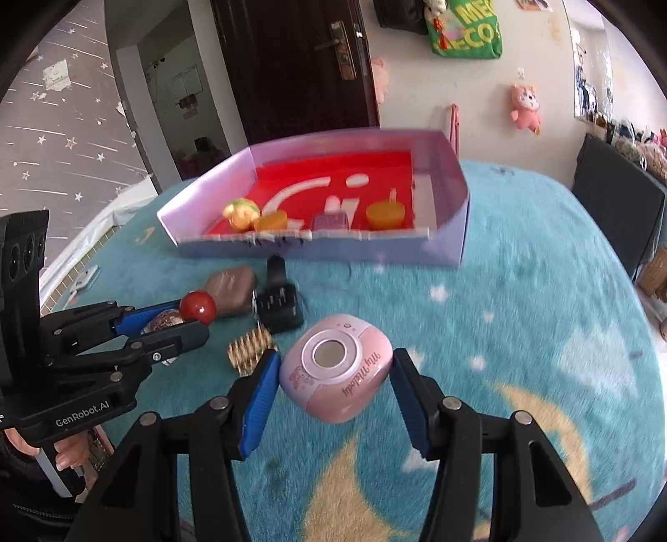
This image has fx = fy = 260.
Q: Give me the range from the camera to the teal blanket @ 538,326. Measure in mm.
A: 138mm
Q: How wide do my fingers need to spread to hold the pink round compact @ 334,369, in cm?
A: 4.1cm
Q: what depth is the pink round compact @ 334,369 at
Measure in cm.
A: 10.2cm
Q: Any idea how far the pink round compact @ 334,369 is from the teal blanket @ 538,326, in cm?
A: 15.0cm
